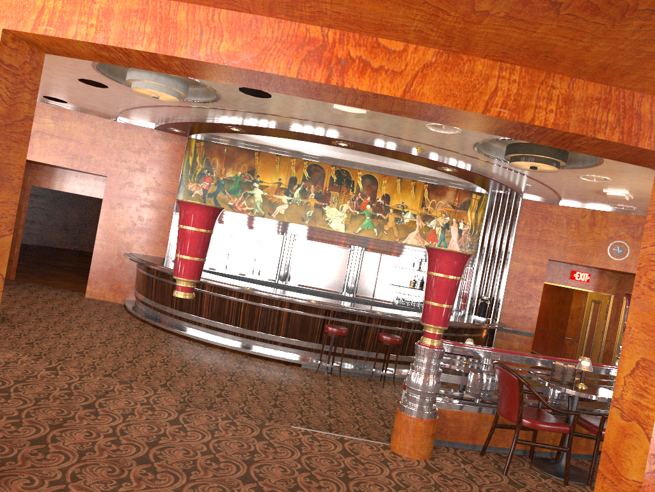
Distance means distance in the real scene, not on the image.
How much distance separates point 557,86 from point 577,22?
0.45 metres

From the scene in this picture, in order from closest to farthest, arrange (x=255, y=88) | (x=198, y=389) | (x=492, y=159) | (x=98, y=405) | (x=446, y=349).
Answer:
1. (x=255, y=88)
2. (x=98, y=405)
3. (x=446, y=349)
4. (x=198, y=389)
5. (x=492, y=159)

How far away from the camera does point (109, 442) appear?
3586 millimetres

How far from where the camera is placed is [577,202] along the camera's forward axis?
1092 centimetres

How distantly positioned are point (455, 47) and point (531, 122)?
1.30 feet

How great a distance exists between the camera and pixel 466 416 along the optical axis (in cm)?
481

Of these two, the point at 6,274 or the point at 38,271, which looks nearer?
the point at 6,274

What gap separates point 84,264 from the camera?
17.8 meters

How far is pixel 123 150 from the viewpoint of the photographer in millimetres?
11307

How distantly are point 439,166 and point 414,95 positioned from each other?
300 inches

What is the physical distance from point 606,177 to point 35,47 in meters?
7.87

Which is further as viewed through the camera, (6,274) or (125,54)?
(6,274)

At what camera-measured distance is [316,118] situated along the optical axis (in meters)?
7.94

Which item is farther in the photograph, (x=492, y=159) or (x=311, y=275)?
(x=311, y=275)

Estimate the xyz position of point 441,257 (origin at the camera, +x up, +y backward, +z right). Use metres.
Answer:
(-0.03, -4.34, 0.87)

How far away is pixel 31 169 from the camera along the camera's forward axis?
11.7 m

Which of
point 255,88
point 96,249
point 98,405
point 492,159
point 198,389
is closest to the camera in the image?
point 255,88

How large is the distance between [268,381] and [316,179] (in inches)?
209

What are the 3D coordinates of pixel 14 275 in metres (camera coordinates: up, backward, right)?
(-0.44, -11.77, -6.50)

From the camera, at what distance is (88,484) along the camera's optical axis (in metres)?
3.01

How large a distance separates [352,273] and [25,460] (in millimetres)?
8834

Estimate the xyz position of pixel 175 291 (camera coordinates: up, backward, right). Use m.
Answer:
(-0.29, -4.46, -1.19)

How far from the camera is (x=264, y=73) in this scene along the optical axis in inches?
81.9
